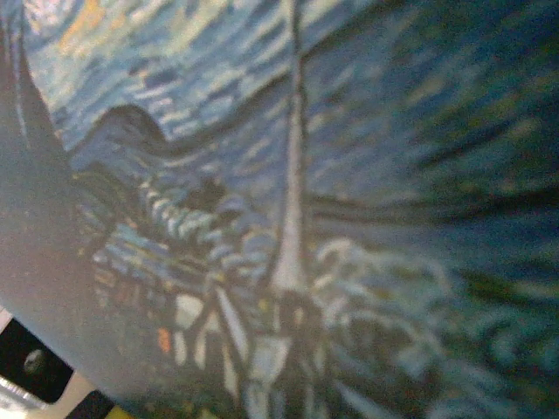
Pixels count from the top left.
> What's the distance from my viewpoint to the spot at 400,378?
Its depth is about 0.038 metres.
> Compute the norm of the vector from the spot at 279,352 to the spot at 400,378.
About 0.015 metres apart.
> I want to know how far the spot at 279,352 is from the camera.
Around 0.045 metres.
